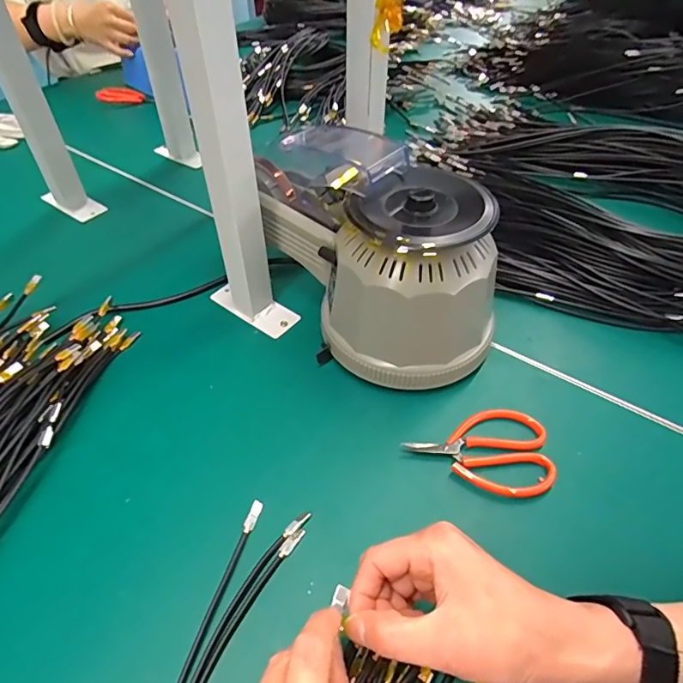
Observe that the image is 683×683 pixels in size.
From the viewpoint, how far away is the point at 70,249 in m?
0.668

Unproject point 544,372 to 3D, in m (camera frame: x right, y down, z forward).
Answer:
(0.188, 0.029, 0.446)

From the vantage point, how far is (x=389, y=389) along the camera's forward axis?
0.427 meters

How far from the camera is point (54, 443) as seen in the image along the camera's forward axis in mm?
384

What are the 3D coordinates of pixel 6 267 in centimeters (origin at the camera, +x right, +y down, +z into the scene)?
(-44.4, -9.8, 63.8)

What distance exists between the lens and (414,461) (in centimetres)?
38.6

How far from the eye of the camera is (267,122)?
33.25 inches

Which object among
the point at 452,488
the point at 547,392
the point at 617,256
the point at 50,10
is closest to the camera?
the point at 452,488

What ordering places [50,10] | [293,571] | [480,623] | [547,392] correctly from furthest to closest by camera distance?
[50,10] → [547,392] → [293,571] → [480,623]

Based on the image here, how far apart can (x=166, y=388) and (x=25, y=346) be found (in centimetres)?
15.3

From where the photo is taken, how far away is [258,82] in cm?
88.1

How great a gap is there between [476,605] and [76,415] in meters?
0.338

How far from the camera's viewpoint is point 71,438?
0.391m

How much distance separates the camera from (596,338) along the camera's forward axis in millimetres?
482

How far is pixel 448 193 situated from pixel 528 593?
0.292 meters

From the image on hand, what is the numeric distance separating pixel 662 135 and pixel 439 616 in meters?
0.674

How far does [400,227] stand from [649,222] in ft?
1.577

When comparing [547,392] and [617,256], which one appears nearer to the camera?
[547,392]

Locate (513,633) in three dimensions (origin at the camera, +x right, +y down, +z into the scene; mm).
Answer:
(81, 137, 225)

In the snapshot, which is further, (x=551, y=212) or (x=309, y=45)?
(x=309, y=45)

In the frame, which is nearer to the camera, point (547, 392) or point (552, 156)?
point (547, 392)

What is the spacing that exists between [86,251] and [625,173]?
0.756 meters

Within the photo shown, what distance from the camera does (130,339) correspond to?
0.478m
